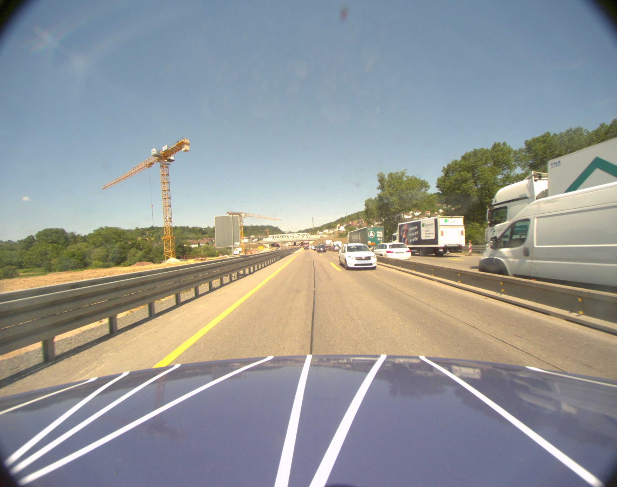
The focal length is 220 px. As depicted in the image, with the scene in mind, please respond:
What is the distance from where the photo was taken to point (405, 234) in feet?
76.9

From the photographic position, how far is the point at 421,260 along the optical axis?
18.1 metres

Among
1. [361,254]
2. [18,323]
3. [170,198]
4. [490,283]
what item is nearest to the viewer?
[18,323]

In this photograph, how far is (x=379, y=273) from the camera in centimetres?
1126

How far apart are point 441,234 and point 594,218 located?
15.9 m

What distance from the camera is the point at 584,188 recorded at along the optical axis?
21.0ft

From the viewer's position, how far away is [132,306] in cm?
457

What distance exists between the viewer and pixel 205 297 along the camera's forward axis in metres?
7.72

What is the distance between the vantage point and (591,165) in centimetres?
625

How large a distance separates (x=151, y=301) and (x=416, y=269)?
30.8 feet

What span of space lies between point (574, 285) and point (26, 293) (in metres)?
20.6

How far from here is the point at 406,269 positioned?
10397 millimetres

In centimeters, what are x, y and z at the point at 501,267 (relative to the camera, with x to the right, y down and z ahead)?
(523, 64, 588)

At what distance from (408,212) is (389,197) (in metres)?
7.20

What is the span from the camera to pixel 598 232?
12.8 ft

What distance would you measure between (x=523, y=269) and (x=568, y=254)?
104 centimetres

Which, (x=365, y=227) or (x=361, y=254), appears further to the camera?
(x=365, y=227)

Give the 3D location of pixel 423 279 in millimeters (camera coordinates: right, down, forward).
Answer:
(4557, 1432, 8654)

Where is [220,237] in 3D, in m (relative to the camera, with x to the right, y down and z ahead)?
(-4.50, -0.33, 11.28)

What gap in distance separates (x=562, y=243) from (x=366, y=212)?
7100cm

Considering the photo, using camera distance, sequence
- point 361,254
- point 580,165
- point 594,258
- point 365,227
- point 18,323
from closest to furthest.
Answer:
point 18,323 → point 594,258 → point 580,165 → point 361,254 → point 365,227

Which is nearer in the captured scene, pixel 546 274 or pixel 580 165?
pixel 546 274
